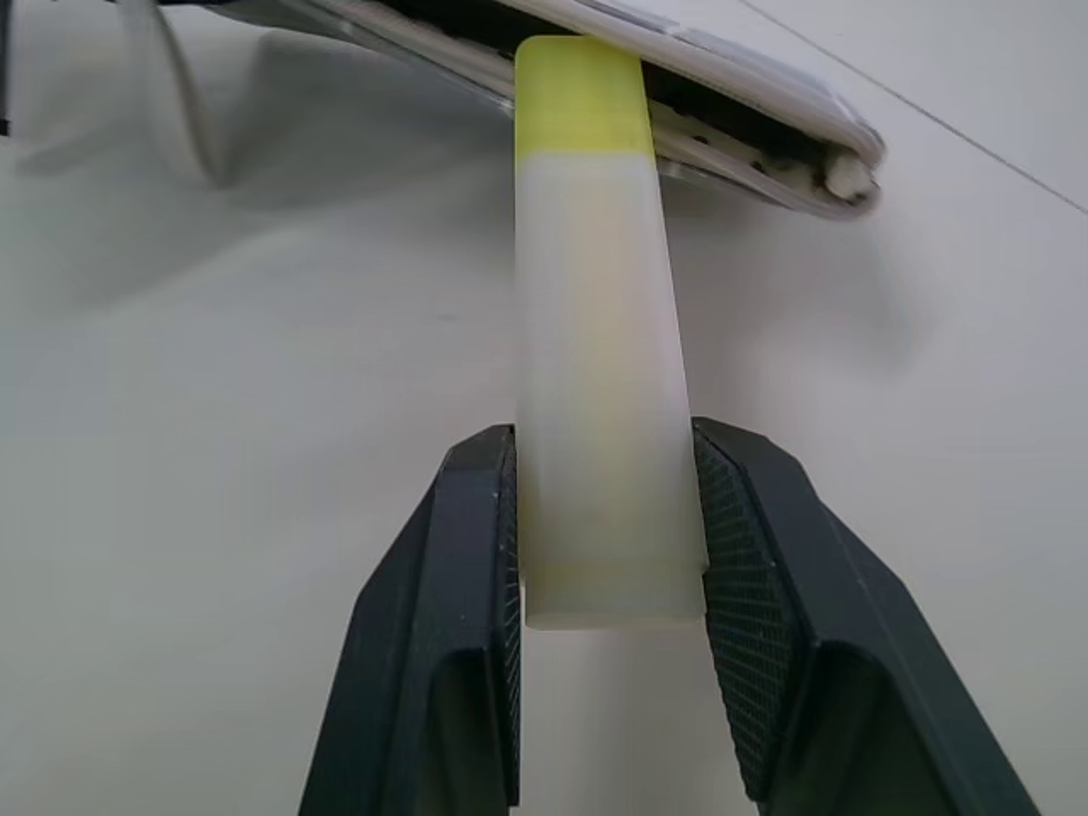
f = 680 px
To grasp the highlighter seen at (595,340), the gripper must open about 2 cm.
